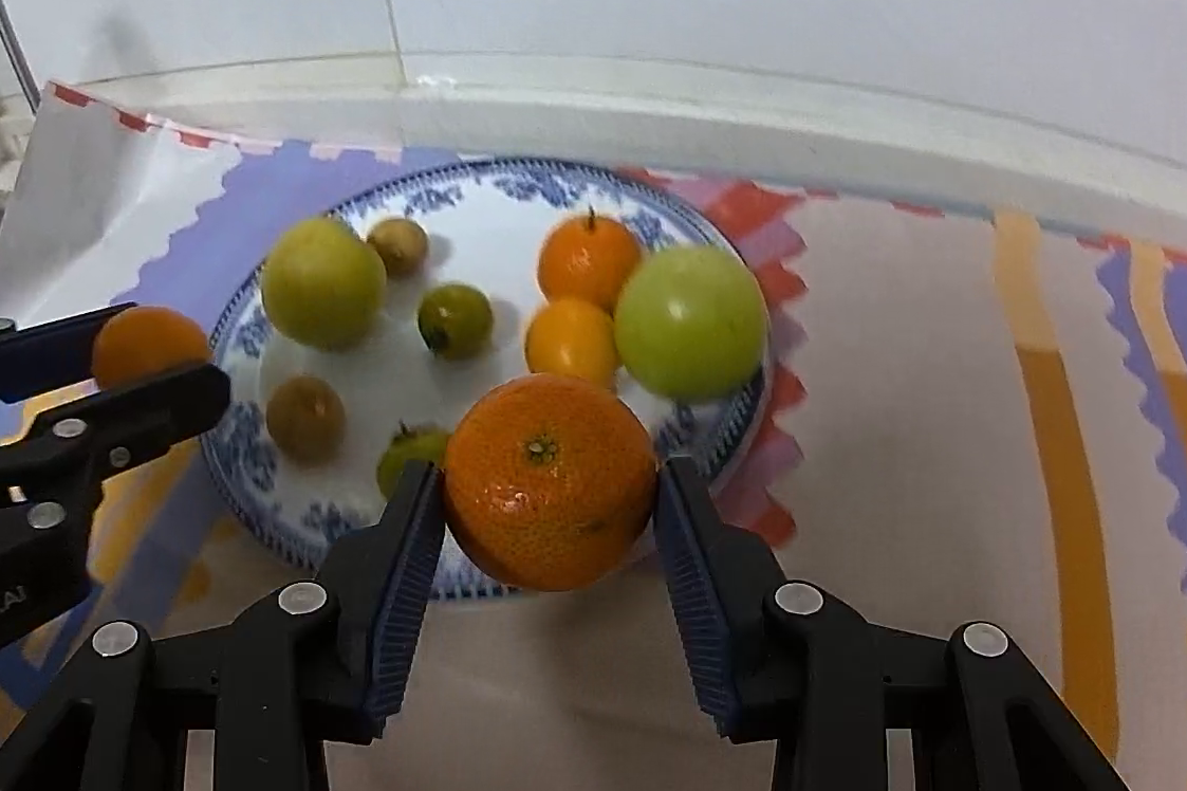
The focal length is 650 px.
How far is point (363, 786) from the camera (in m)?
0.133
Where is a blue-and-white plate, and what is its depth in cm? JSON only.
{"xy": [488, 214], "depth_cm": 30.1}
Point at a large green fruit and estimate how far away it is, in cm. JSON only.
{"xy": [688, 313], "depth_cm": 18.8}
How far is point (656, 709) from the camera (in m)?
0.147
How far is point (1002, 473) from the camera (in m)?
0.182
